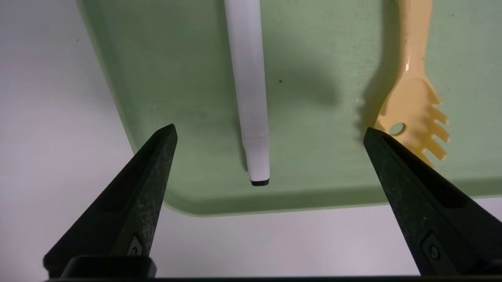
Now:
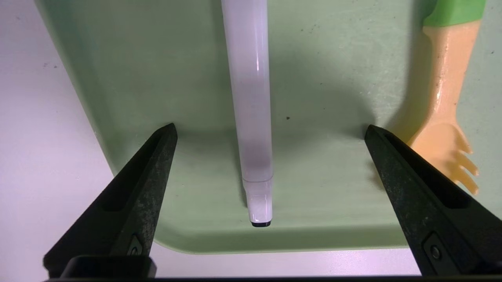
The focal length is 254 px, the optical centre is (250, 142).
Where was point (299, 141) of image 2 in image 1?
[290, 102]
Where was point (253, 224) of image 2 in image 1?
[253, 183]
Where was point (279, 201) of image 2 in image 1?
[275, 162]
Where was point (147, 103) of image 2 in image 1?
[157, 70]
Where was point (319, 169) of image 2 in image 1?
[310, 129]
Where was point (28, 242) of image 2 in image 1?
[47, 211]
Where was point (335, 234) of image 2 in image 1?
[328, 195]
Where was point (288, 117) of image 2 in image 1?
[280, 80]
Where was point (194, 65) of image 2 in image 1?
[198, 33]
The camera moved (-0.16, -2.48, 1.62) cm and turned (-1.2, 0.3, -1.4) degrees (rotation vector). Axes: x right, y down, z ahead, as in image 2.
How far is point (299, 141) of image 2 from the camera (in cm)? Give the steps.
Same point in image 1: (290, 102)
Lens distortion: small
Without the rotation = (290, 102) rotated by (1.2, -0.3, 1.4) degrees = (290, 98)
Parallax in y = 98 − 141 = -43 px
Pixels from centre = 98 − 142 = -44 px
Depth = (focal length × move down − pixels from centre × move ahead) / parallax = (254 × (-2.48) − (-44) × 1.62) / (-43) = (-629.92 − (-71.28)) / (-43) = -558.64 / (-43) = 13.0 cm
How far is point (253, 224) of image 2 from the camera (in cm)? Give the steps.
Same point in image 1: (253, 183)
Lens distortion: small
Without the rotation = (253, 183) rotated by (1.2, -0.3, 1.4) degrees = (251, 178)
Parallax in y = 178 − 224 = -46 px
Pixels from centre = 178 − 142 = 36 px
Depth = (focal length × move down − pixels from centre × move ahead) / parallax = (254 × (-2.48) − 36 × 1.62) / (-46) = (-629.92 − 58.32) / (-46) = -688.24 / (-46) = 15.0 cm
